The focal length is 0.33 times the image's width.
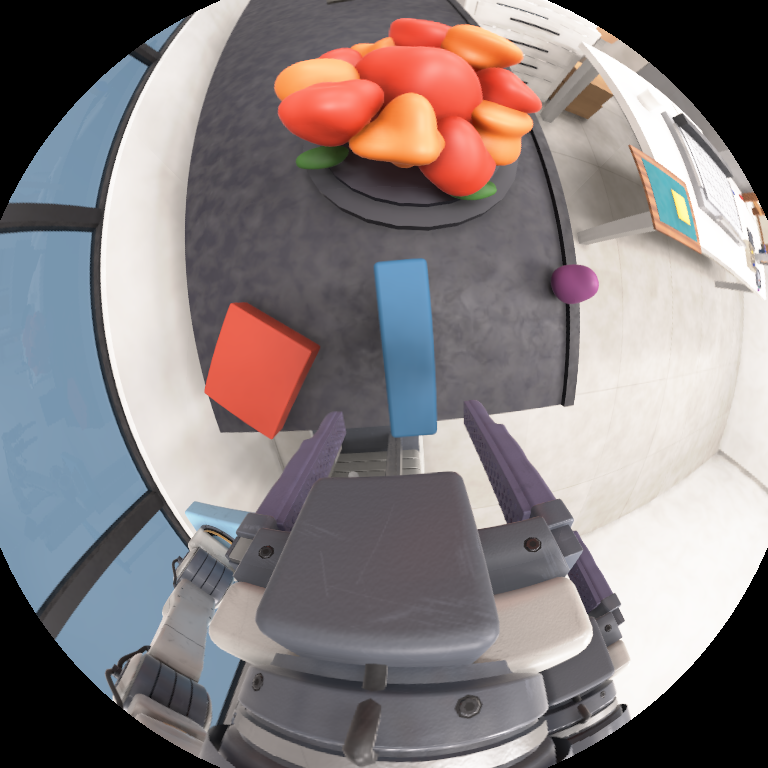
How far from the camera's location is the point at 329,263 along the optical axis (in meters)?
0.433

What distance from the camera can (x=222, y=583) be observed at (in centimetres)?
28.8

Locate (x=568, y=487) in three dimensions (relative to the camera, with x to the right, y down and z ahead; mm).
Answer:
(1467, 823, 1504)

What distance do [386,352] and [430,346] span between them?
0.042m

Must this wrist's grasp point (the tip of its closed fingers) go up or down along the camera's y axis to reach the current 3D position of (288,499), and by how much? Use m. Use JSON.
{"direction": "down", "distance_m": 0.023}

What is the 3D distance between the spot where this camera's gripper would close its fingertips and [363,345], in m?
0.330

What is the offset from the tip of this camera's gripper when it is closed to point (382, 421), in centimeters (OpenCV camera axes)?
(-1.6, 5.6, 35.6)

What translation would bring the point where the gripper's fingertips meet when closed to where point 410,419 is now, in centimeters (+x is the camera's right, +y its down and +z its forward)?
(1.4, 1.4, 8.9)

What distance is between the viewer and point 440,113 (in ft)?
0.585

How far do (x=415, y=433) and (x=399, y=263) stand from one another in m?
0.170

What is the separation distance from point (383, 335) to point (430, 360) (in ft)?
0.166

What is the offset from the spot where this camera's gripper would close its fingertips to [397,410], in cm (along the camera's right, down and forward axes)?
(0.1, 0.4, 8.7)

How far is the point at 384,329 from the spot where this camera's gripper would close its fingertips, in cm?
9.8

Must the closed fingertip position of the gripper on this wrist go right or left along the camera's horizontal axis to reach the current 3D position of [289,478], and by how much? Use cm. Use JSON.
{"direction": "left", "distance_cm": 5.4}

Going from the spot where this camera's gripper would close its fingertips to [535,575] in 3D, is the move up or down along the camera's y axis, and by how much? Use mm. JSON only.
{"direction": "down", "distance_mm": 19}

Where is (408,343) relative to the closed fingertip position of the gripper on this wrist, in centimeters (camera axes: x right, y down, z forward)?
(1.0, -6.1, 6.6)

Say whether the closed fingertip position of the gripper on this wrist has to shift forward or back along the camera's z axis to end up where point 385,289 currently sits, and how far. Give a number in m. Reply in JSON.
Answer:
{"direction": "forward", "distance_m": 0.052}

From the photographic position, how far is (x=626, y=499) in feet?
5.117

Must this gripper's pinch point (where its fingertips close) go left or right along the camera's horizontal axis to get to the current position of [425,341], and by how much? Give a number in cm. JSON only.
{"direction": "right", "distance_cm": 2.6}

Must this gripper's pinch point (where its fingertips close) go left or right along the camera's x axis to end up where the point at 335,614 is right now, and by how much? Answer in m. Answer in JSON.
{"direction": "left", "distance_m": 0.019}
